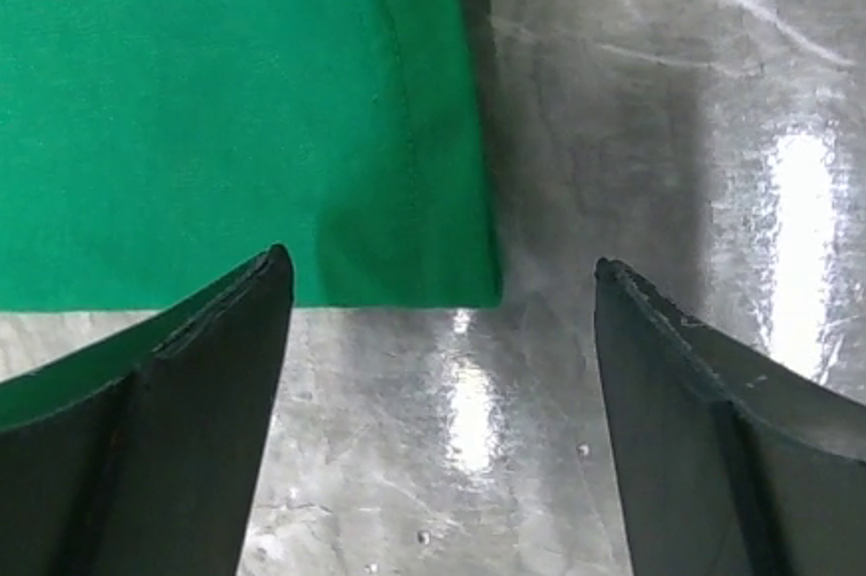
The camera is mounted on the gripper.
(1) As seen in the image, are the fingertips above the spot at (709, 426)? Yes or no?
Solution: Yes
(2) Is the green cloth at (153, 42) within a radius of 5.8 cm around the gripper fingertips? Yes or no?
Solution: No
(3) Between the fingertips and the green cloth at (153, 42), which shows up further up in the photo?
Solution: The green cloth at (153, 42)
